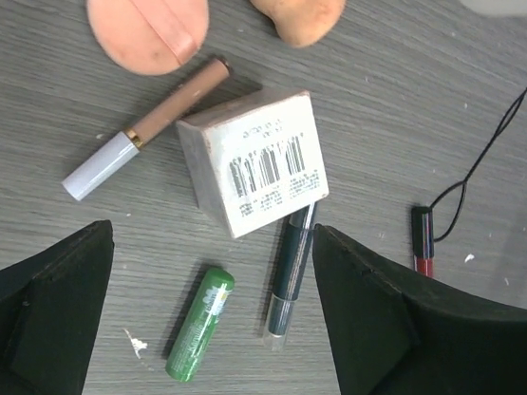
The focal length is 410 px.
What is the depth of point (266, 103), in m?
0.189
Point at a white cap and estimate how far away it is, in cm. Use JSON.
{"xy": [119, 149], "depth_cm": 20.2}
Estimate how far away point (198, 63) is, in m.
0.218
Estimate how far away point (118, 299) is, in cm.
23.4
